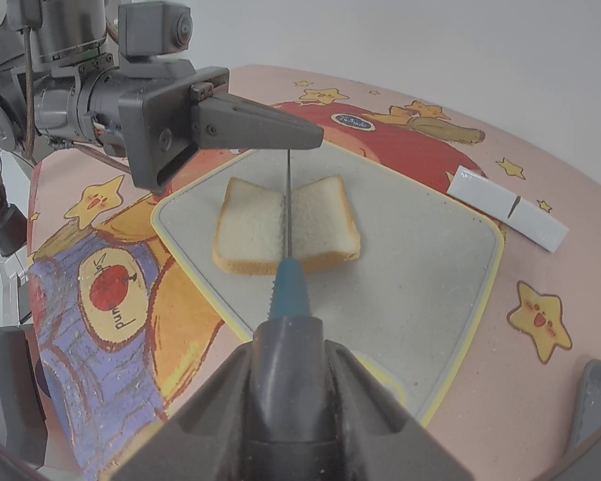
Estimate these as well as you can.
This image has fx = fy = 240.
In this image, the depth of the grey cutting board seen at 444,265 is roughly 0.162 metres.
Looking through the camera, the point at 190,324 is about 0.144 metres away.
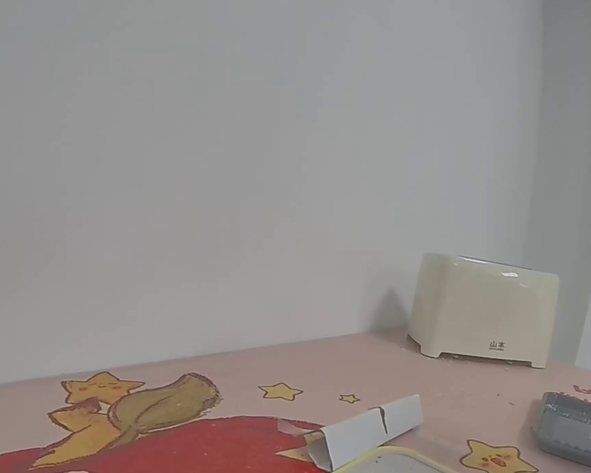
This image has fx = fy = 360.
In this image, the depth of the shallow dark tray seen at 588,431 is roughly 0.237 metres.
Looking through the camera, the point at 296,148 is about 0.493 metres away.
